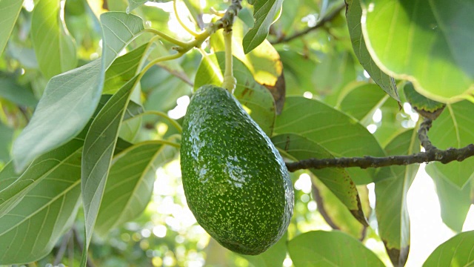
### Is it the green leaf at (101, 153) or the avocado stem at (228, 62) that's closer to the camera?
The green leaf.

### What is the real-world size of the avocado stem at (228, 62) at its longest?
1.8 in.

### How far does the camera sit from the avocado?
18.6 in.

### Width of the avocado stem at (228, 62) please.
0.2 in.

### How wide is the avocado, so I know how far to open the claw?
2.5 in.

